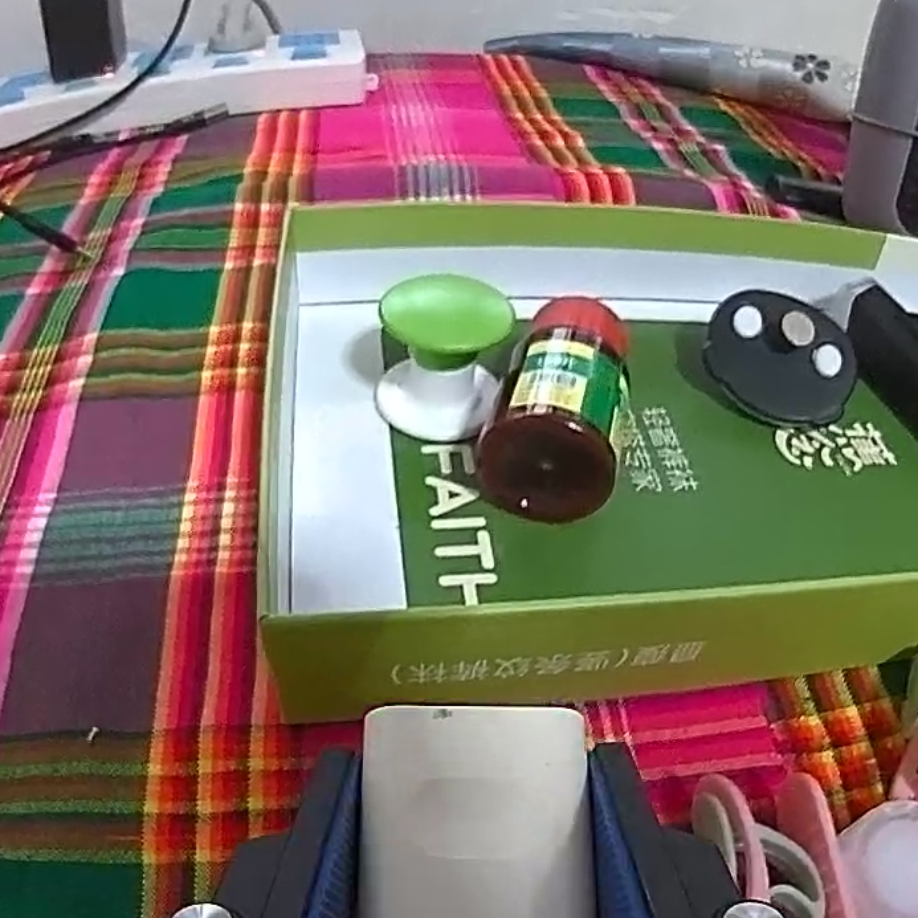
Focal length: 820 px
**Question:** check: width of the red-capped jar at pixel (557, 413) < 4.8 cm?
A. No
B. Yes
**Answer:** B.

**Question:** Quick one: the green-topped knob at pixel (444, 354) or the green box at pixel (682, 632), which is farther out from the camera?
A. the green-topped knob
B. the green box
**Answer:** A.

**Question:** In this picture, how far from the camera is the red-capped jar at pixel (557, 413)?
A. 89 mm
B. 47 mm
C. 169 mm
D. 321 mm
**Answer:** C.

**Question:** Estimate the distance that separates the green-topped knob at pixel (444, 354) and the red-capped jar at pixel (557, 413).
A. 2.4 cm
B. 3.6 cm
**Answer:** B.

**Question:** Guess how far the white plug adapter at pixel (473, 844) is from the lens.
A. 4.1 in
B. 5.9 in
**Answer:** A.

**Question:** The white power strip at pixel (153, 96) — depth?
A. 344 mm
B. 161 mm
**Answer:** A.

